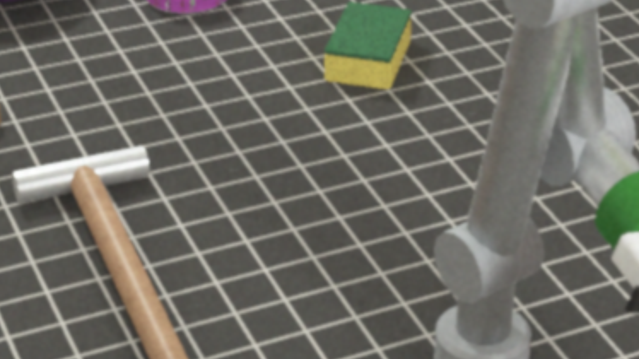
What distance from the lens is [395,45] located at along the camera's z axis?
1598mm

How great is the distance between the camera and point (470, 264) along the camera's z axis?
46.95 inches

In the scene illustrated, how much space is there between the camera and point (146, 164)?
1.463 meters

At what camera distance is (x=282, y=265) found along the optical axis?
1379 millimetres

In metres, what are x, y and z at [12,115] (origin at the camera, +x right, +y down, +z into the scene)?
(-0.275, -0.058, 1.560)

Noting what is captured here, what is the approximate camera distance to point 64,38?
5.491 ft

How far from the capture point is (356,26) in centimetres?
162.6

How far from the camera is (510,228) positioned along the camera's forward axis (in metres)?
1.176

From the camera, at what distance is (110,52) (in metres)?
1.653

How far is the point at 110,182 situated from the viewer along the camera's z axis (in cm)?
146.0
